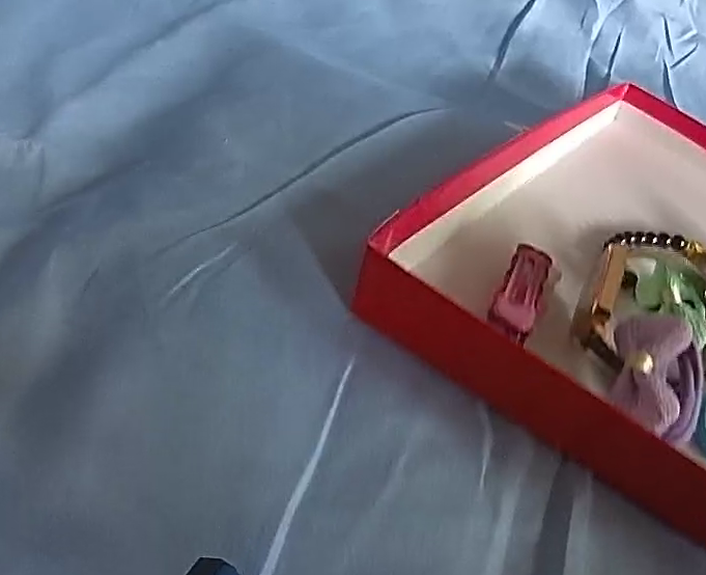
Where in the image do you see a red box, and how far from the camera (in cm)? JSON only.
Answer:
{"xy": [612, 453], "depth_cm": 16.7}

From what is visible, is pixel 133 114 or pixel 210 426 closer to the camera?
pixel 210 426

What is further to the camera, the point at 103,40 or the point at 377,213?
the point at 103,40

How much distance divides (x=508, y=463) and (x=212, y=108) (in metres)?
0.233

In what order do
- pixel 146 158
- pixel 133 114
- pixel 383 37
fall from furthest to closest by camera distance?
pixel 383 37 → pixel 133 114 → pixel 146 158

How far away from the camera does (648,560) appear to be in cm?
15.6

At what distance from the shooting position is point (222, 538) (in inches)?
5.85

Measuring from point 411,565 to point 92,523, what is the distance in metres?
0.083

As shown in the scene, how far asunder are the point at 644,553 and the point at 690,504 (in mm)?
20

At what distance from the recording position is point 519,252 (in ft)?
0.766

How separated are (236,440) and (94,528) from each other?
4.6 centimetres

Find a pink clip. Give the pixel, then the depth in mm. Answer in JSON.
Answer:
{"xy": [524, 292], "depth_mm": 216}

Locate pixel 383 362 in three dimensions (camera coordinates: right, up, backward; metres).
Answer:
(0.009, -0.023, -0.194)

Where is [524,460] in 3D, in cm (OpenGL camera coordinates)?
(4.9, -5.0, -17.6)

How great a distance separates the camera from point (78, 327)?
193 millimetres

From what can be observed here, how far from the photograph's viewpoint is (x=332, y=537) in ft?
0.498

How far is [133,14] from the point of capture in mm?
408

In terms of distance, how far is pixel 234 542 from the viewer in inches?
5.82

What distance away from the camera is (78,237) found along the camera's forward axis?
22.2 cm
